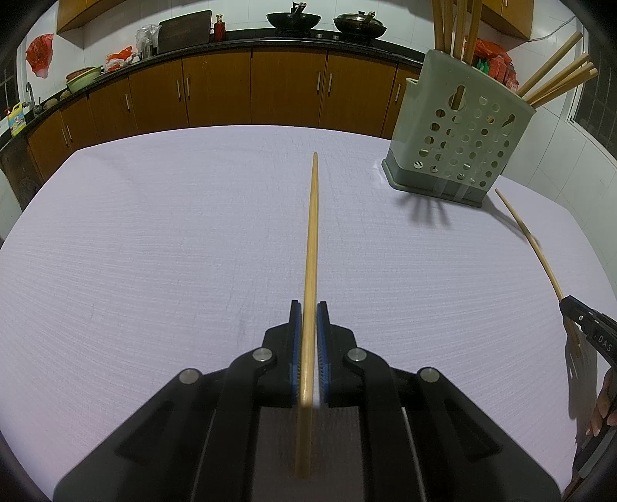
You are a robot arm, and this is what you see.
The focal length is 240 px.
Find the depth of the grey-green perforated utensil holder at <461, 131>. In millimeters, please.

167 millimeters

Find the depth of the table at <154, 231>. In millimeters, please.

165 millimeters

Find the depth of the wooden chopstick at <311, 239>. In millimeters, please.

166 millimeters

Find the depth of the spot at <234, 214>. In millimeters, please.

183 millimeters

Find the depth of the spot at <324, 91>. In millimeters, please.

1075 millimeters

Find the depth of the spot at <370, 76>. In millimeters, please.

996 millimeters

